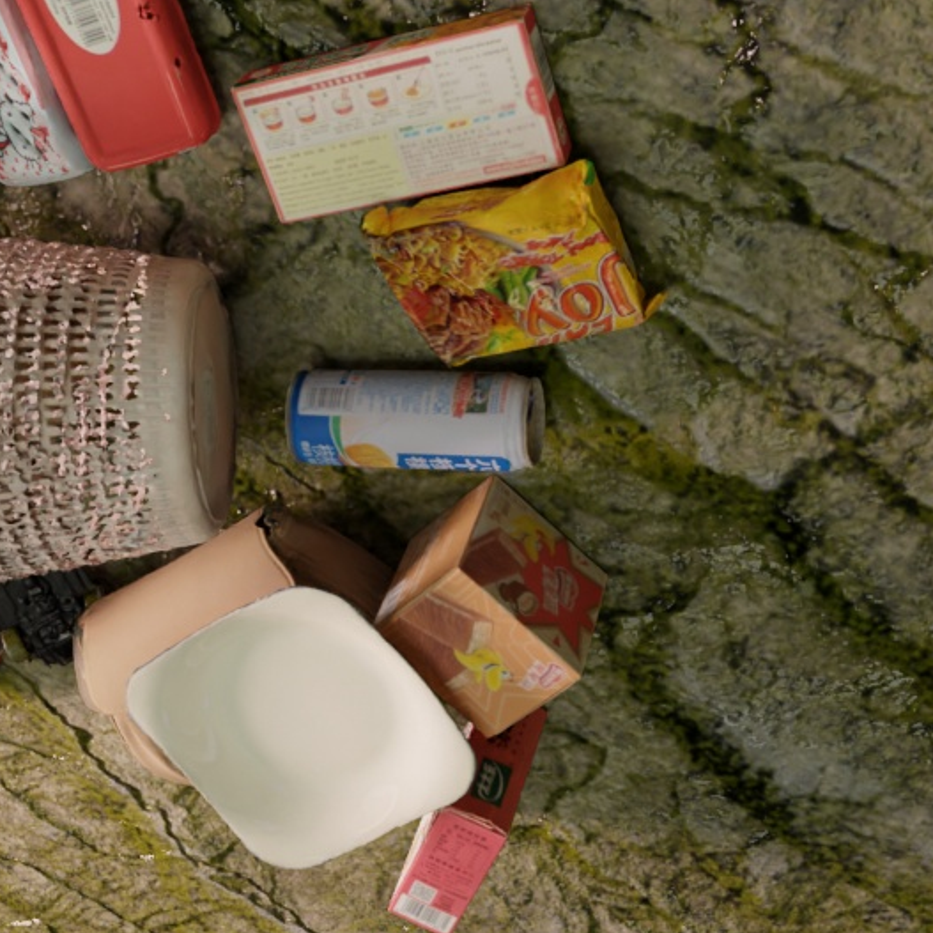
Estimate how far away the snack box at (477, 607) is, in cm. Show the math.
Edges: (427, 530), (569, 688)
Actual size ≈ 12.0 cm
Size in the image = sqrt((569 - 427)^2 + (688 - 530)^2) = 212 px
Focal length ≈ 1620 px
Distance from the camera = focal length * actual size / size in the image = 1620 * 12.0 / 212 = 91.7 cm
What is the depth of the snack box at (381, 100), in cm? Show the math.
Edges: (255, 155), (554, 84)
Actual size ≈ 15.3 cm
Size in the image = sqrt((554 - 255)^2 + (155 - 84)^2) = 307 px
Distance from the camera = focal length * actual size / size in the image = 1620 * 15.3 / 307 = 80.7 cm
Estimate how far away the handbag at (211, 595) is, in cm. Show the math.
Edges: (130, 754), (363, 548)
Actual size ≈ 18.7 cm
Size in the image = sqrt((363 - 130)^2 + (754 - 548)^2) = 311 px
Distance from the camera = focal length * actual size / size in the image = 1620 * 18.7 / 311 = 97.4 cm
